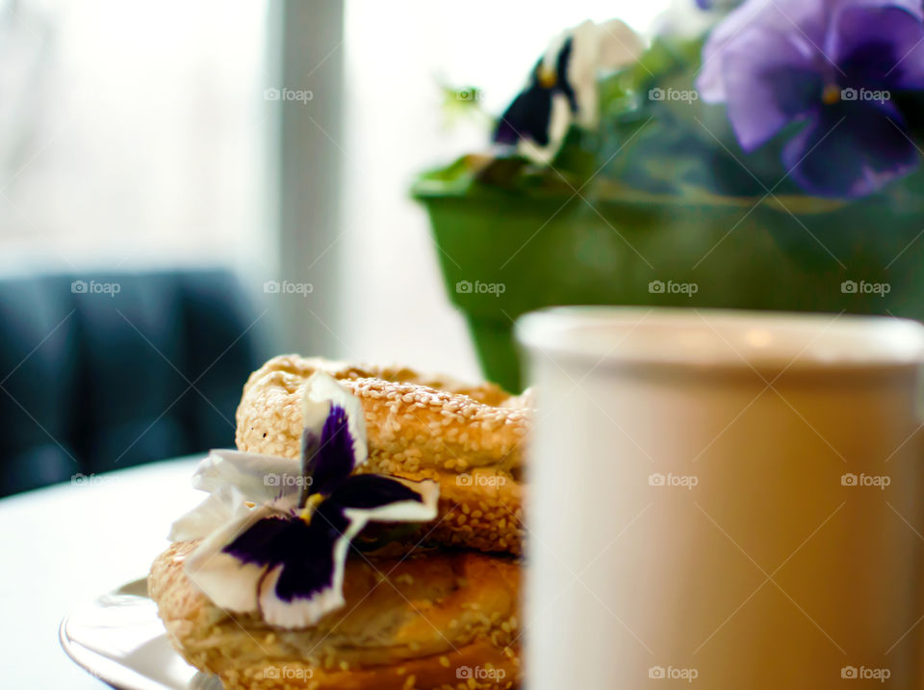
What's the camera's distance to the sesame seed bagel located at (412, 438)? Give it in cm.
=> It's 37.5 cm away.
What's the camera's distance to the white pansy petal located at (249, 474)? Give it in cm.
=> It's 35.0 cm away.
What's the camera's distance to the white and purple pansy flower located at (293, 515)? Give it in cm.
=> It's 35.1 cm away.
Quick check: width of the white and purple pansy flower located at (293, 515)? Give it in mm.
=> 57 mm wide.
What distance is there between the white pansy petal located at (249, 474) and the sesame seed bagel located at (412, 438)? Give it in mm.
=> I'd say 50 mm.
